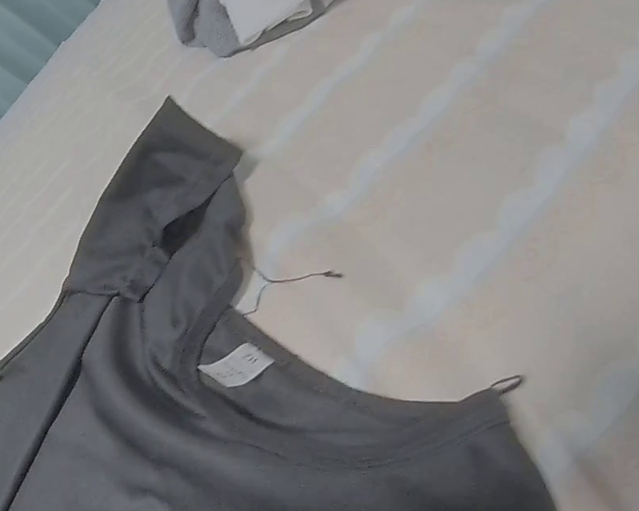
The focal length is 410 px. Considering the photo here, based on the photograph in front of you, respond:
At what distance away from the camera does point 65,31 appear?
46.56 inches

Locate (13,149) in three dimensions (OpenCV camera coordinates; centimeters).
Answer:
(-55.9, -23.9, 65.5)

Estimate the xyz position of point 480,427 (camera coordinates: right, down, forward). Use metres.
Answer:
(0.058, 0.054, 0.138)

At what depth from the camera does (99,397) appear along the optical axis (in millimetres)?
218

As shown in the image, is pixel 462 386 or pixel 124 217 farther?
pixel 124 217

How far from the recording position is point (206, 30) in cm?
37.7

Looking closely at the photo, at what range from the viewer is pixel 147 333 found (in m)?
0.23

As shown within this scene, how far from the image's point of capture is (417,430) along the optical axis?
0.15m

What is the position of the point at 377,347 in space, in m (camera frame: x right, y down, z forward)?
(0.025, 0.037, 0.177)

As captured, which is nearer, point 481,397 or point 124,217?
point 481,397

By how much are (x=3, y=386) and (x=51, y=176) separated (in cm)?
29.6

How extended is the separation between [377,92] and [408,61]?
0.03 m

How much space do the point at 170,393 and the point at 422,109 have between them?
0.670ft

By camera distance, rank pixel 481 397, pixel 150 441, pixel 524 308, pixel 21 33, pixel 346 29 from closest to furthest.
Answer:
pixel 481 397 → pixel 524 308 → pixel 150 441 → pixel 346 29 → pixel 21 33

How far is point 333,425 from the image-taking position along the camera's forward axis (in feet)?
0.53

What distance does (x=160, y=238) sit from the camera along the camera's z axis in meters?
0.25

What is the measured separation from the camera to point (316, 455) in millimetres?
156

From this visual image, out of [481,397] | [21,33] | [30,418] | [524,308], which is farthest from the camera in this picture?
[21,33]

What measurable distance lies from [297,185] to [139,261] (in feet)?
0.37

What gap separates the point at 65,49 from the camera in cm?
87.8

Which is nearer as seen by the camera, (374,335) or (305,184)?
(374,335)

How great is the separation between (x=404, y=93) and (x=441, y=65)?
2.9 cm

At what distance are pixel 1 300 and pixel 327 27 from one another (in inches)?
16.26
